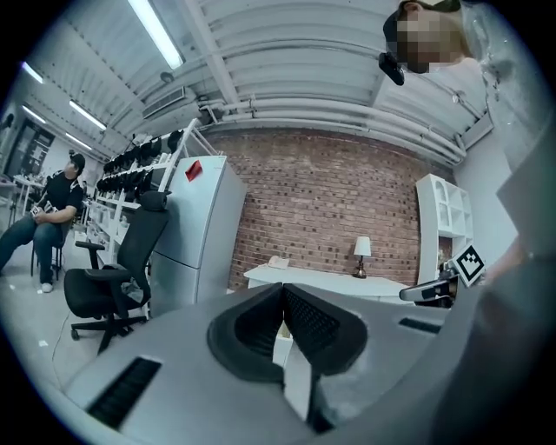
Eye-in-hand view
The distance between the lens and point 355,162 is 139 centimetres.
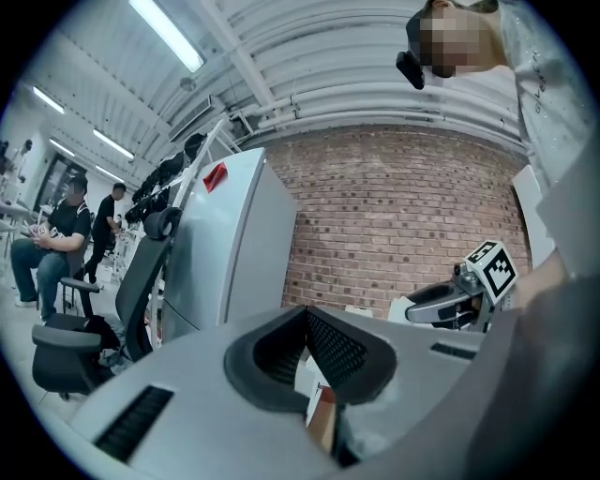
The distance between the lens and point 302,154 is 131 centimetres.
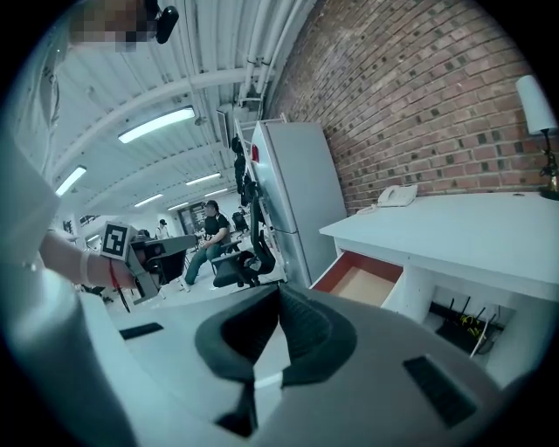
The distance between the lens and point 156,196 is 331 centimetres.
